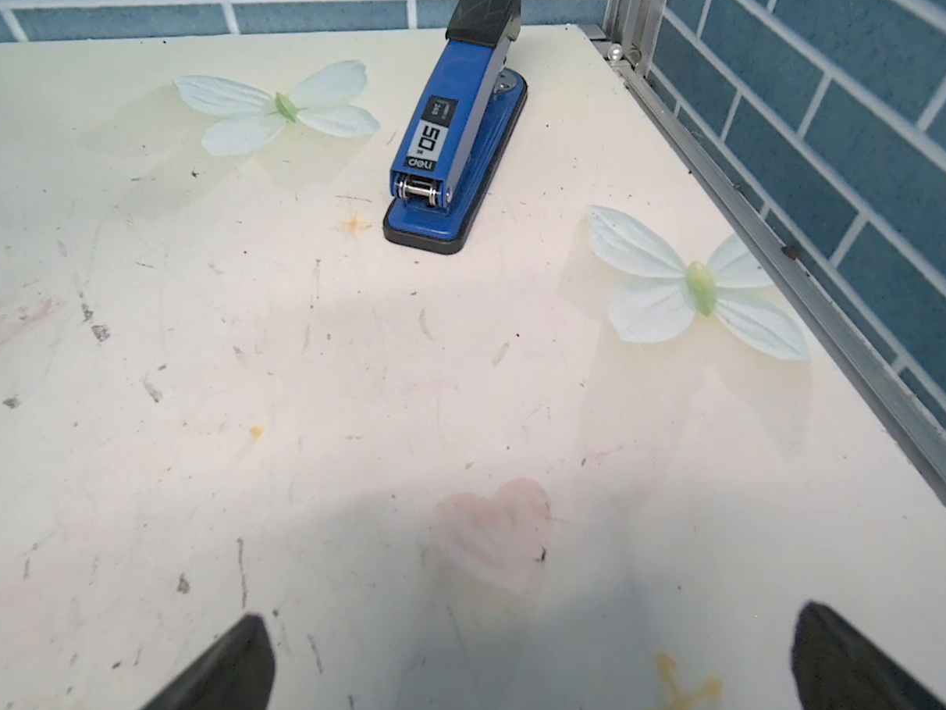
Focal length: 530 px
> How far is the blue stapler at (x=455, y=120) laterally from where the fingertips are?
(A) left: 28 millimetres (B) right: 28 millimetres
(A) left: 28 millimetres
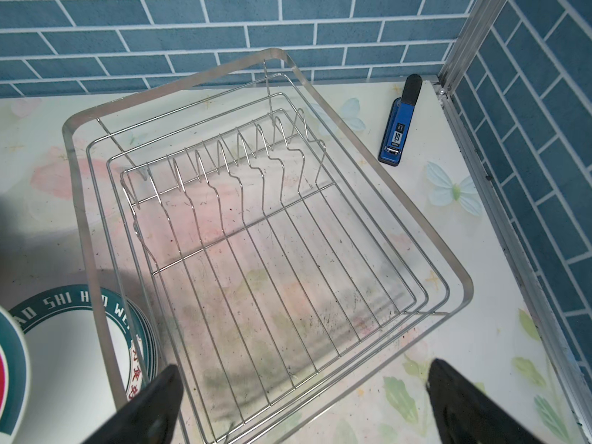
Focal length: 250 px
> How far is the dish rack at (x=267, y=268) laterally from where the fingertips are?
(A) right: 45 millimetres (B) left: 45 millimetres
(B) left: 45 millimetres
